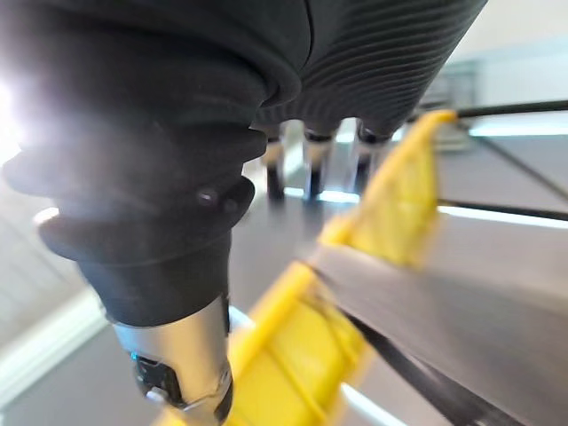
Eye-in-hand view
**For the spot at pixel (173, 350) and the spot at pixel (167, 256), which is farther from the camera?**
the spot at pixel (173, 350)

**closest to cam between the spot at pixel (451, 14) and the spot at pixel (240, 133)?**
the spot at pixel (240, 133)

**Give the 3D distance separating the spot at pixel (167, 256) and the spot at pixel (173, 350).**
around 2.2 inches

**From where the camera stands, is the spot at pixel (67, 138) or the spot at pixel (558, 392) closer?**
the spot at pixel (67, 138)

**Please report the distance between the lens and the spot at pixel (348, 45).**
around 3.2 inches

